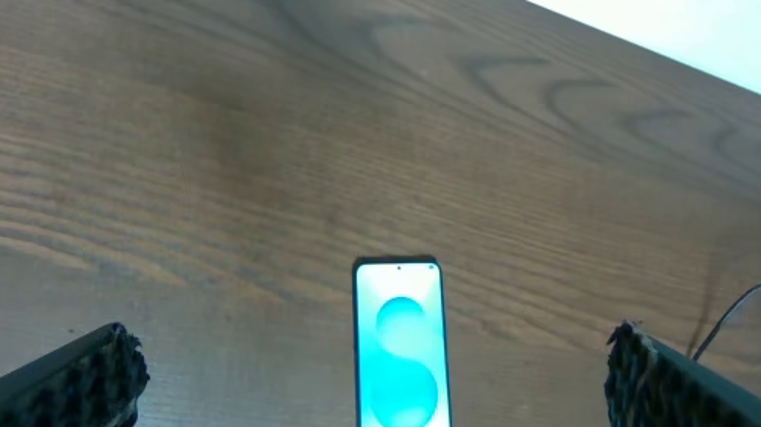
<question>Could you tell me how far to the left or right the phone @ [398, 283] is from the fingers?</question>
<answer>Right by 0.014 m.</answer>
<question>Would the hand remain short of the phone @ [398, 283] following a 0.1 m forward move along its axis?</question>
<answer>Yep.</answer>
